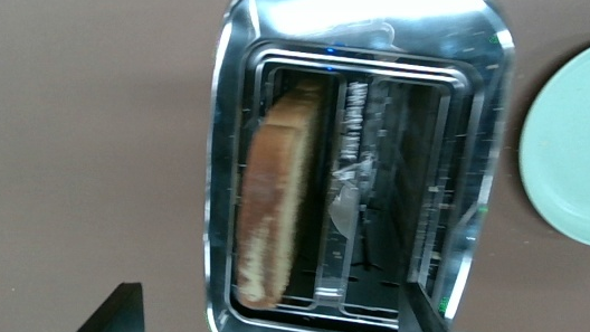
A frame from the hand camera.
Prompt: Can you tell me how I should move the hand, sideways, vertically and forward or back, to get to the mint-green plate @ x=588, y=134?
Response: right: 27.0 centimeters; up: 3.6 centimeters; forward: 22.8 centimeters

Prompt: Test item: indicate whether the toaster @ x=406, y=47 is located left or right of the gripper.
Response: right

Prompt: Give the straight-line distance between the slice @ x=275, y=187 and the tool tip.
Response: 4.3 centimeters

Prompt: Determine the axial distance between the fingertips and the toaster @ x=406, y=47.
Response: 5.5 centimeters

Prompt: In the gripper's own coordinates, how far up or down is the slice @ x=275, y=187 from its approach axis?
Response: up: 3.5 centimeters

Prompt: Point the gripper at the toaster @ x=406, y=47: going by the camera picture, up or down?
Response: up

